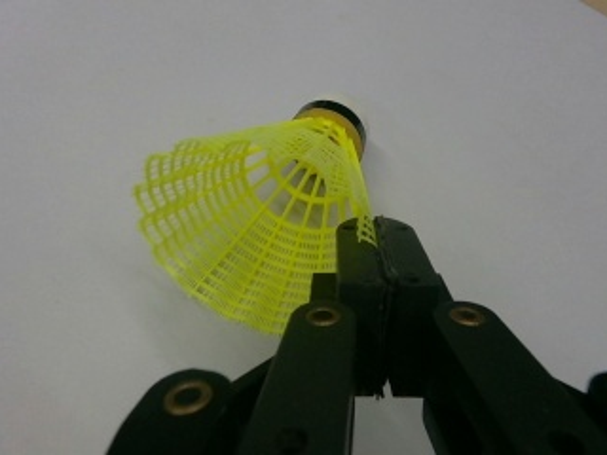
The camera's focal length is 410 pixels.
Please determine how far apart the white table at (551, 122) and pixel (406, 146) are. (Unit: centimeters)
roughly 7.3 cm

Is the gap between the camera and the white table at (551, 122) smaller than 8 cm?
no

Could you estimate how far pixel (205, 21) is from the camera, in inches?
roughly 7.8 in

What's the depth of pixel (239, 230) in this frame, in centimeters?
roughly 10.8 cm

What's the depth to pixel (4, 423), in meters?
roughly 0.106 m

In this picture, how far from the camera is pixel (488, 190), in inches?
roughly 6.1 in

